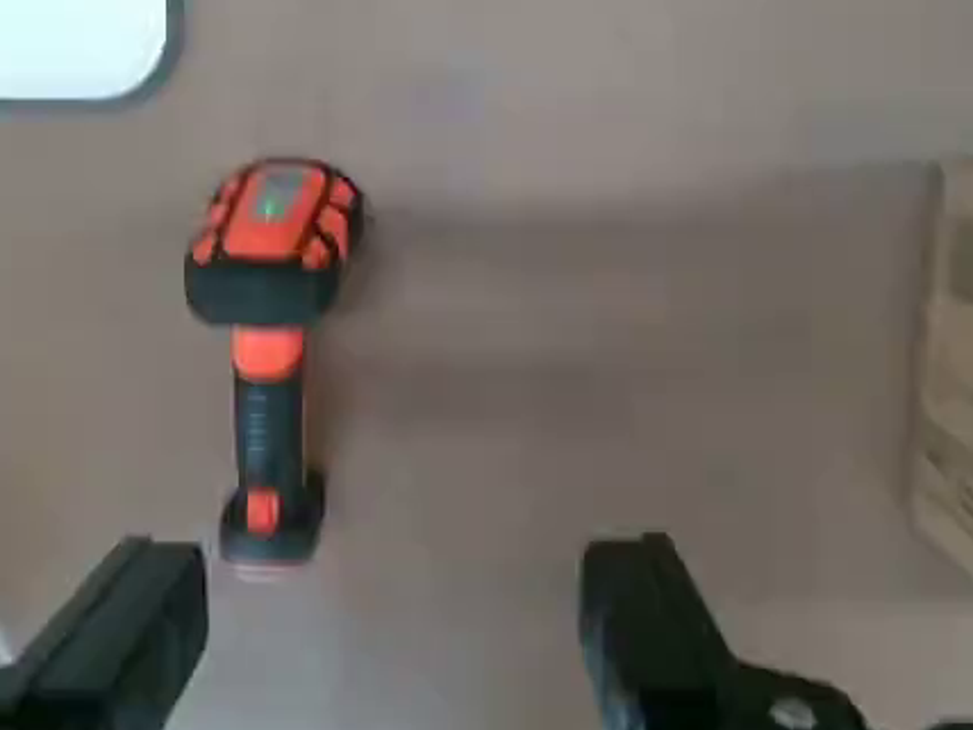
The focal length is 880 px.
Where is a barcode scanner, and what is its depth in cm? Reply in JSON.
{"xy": [269, 258], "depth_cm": 37.9}
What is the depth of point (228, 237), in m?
0.389
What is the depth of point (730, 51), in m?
0.445
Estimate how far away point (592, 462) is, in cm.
48.7
